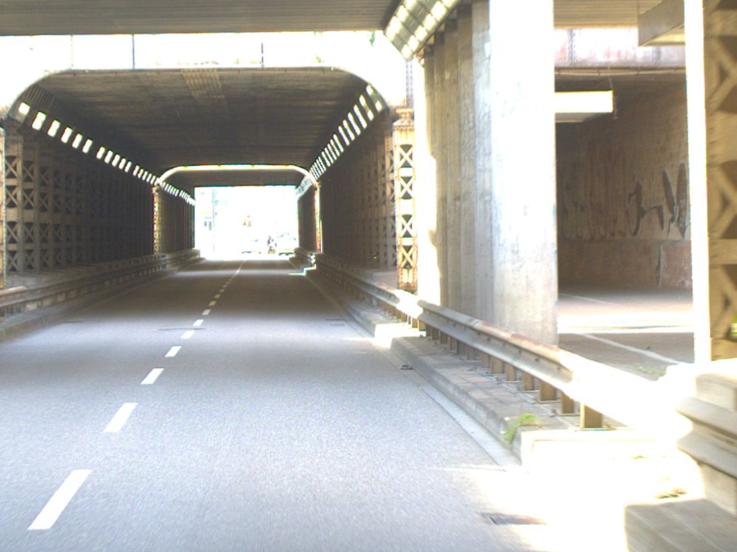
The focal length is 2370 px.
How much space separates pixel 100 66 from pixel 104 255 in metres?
21.0

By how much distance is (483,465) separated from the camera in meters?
16.7

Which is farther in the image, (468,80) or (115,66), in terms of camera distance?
(115,66)

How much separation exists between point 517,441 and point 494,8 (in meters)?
11.2

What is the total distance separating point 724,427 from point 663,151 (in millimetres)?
44425

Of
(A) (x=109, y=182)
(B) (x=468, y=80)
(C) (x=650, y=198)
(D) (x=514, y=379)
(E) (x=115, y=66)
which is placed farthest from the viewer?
(A) (x=109, y=182)

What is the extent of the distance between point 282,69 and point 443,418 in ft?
81.1

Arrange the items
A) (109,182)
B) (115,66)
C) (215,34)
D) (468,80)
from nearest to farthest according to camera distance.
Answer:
1. (468,80)
2. (215,34)
3. (115,66)
4. (109,182)

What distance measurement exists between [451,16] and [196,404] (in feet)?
30.6

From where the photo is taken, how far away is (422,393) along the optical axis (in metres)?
24.1

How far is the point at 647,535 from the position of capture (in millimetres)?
11702

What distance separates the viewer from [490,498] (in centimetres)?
1477

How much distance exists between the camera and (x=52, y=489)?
14775mm

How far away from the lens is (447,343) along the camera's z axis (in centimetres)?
3128

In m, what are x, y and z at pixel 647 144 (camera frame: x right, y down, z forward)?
(6.76, -3.17, 57.66)

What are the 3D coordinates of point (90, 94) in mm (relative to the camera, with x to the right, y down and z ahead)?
(-6131, -3988, 52185)

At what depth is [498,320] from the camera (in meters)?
26.6

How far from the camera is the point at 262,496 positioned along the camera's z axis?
1454 centimetres

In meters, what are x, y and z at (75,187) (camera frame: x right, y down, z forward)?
(-6.82, -2.03, 55.06)

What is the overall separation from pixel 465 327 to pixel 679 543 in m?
17.5

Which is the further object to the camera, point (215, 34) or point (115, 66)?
point (115, 66)

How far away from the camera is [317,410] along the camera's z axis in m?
21.4
